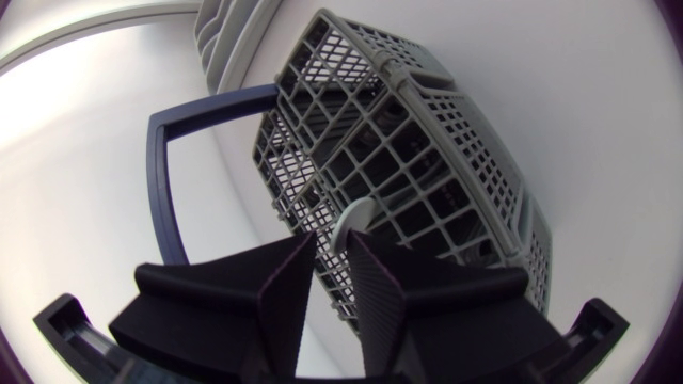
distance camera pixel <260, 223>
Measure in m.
~0.561 m
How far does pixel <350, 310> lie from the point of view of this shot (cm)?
~16.3 cm
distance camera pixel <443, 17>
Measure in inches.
~6.4 in
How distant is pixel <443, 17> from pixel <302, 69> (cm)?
~13.7 cm
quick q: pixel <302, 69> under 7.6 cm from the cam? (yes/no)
no
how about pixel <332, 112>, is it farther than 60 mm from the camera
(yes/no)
yes
